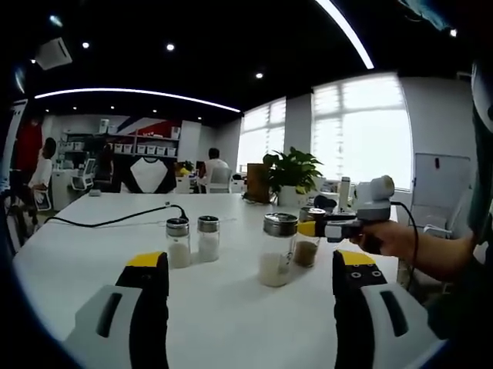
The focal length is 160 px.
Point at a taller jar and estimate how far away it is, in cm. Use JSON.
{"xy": [280, 224], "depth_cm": 22.3}
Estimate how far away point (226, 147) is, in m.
4.95
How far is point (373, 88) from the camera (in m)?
1.59
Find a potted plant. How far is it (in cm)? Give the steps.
Location: (293, 171)
Opposite edges: (269, 183), (316, 170)
Size in the image = √((316 − 269)² + (183 − 170)²) = 49 px
Physical size ≈ 29.3 cm
Depth = focal length × physical size ÷ size in the image = 160 × 29.3 ÷ 49 = 95.7 cm
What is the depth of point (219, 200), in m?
1.00
